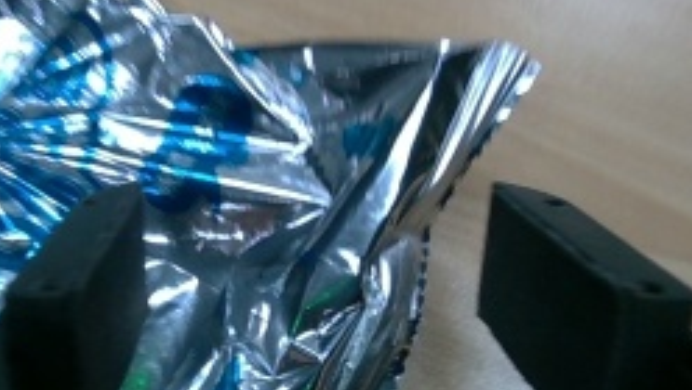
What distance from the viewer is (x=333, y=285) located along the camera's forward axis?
3.49 inches

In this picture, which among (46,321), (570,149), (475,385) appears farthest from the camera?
(570,149)

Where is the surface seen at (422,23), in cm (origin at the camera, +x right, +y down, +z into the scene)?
(1.8, -4.1, 15.0)

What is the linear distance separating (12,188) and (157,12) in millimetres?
49

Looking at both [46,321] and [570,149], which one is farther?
[570,149]

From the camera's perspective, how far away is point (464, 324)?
0.124 meters

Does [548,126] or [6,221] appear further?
[548,126]

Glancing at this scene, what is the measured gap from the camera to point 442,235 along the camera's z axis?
0.427 ft

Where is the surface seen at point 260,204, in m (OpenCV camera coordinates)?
(-0.014, 0.002, 0.096)

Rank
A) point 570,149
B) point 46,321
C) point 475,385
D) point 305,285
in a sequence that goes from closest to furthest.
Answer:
point 46,321, point 305,285, point 475,385, point 570,149

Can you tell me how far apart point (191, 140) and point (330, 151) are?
0.92 inches

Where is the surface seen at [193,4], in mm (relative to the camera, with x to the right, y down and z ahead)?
(-37, -47, 145)

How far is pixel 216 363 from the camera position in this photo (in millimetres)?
84

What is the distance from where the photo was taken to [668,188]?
0.140 meters

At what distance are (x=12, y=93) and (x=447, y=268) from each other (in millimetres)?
91

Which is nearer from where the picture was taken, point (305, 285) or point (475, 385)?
point (305, 285)

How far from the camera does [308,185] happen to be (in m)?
0.097

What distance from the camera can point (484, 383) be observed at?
12.0cm

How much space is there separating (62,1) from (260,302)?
7.7 centimetres

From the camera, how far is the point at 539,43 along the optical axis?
0.151m

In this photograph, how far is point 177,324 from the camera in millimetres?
88
